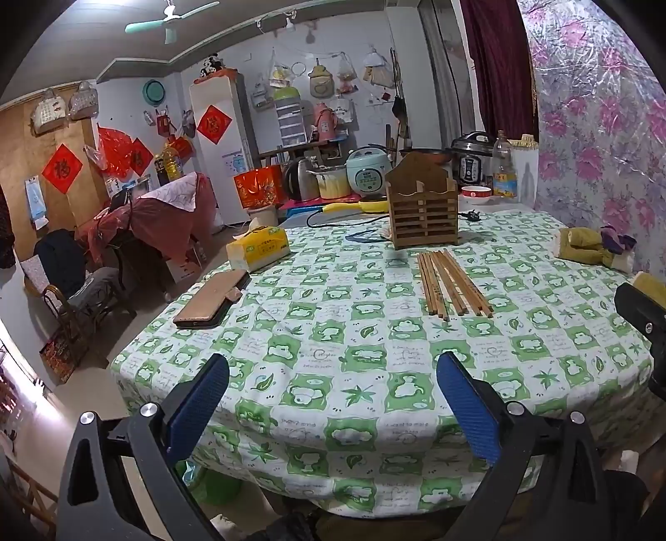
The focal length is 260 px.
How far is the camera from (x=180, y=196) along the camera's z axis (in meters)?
1.51

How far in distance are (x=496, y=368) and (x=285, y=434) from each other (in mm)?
210

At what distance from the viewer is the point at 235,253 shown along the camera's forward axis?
0.53m

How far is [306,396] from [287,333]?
9.9cm

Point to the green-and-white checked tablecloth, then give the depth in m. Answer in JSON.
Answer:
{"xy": [333, 346], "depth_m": 0.283}

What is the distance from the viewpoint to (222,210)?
2665mm

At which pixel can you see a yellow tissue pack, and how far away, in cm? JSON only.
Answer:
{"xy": [258, 248], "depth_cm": 51.9}

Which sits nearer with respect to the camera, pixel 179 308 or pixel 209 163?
pixel 179 308

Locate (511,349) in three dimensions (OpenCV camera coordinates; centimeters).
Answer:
(19.1, 7.1, 22.1)

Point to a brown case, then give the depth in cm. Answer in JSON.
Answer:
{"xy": [212, 298], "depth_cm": 39.8}

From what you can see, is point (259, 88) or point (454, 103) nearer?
point (454, 103)

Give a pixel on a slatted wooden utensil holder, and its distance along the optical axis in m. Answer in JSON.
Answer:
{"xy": [423, 208], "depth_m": 0.479}

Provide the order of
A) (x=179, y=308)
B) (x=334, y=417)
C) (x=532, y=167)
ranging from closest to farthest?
(x=334, y=417), (x=179, y=308), (x=532, y=167)

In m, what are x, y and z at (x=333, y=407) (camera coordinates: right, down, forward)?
(-0.001, 0.109, 0.209)

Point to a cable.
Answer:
(333, 223)

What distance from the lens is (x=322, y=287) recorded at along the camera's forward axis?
41.7 cm

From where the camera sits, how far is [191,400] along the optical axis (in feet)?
0.24

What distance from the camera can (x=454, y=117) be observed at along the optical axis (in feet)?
6.30

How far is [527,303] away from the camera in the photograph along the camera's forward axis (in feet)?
0.92

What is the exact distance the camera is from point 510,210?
0.65 metres

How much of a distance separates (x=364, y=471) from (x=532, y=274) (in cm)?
39.1

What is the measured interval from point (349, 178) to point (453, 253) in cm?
78.1
